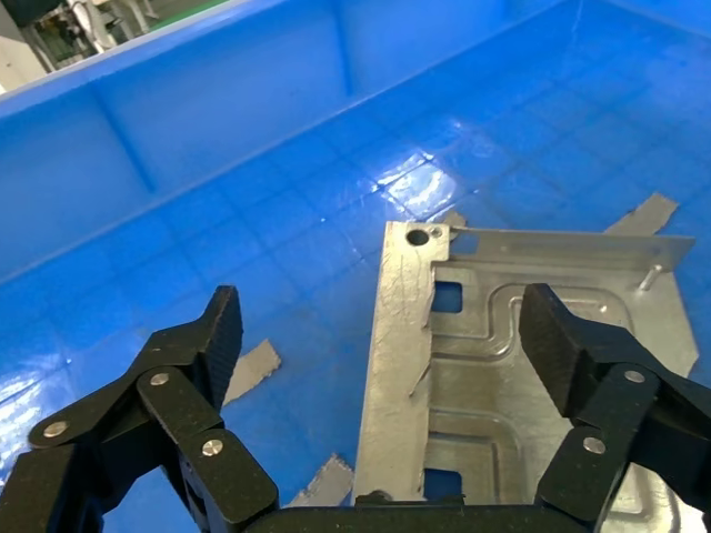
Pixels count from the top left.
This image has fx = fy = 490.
The depth at point (509, 76) is 368 mm.
Point (39, 511) is at a depth of 75 mm.
Of point (341, 339) and point (513, 208), the one farther from the camera is point (513, 208).
